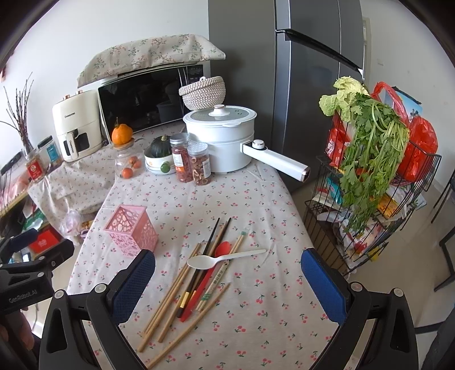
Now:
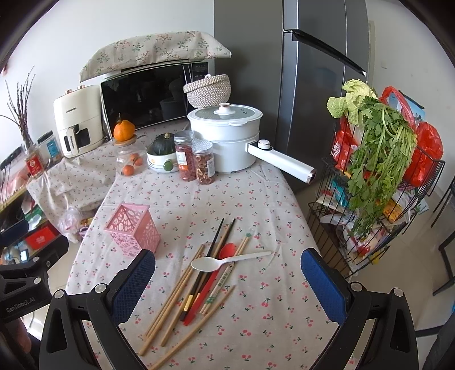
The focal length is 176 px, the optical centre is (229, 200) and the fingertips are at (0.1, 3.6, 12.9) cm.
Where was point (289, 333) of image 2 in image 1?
[283, 330]
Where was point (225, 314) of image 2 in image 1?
[220, 310]
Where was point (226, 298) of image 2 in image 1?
[221, 295]
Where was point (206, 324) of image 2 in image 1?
[202, 320]
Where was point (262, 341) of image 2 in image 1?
[256, 337]
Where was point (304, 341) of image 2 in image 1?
[299, 337]
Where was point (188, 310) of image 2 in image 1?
[185, 307]
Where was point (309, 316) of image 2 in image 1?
[304, 312]
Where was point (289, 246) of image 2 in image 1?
[283, 244]
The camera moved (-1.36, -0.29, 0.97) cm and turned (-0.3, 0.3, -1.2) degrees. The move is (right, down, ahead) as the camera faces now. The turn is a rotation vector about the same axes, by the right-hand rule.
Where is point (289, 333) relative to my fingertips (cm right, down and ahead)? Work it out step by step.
Match in image 1: (283, 330)
Lens distortion: too large to triangulate
Estimated depth: about 21.4 cm
Right of the camera: about 9.9 cm
Down from the camera: about 21.9 cm
Offset = (right, down, depth) - fingertips = (9.9, 21.9, 21.4) - (0.1, 3.6, 12.9) = (9.8, 18.3, 8.5) cm
Between the fingers? no
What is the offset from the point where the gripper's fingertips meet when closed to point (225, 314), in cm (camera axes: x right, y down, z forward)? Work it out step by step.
Match in image 1: (220, 310)
Lens distortion: too large to triangulate
Estimated depth: about 25.4 cm
Right of the camera: about -0.6 cm
Down from the camera: about 19.4 cm
Offset = (right, down, depth) - fingertips = (-0.6, 19.4, 25.4) - (0.1, 3.6, 12.9) = (-0.7, 15.8, 12.5) cm
Between the fingers? no
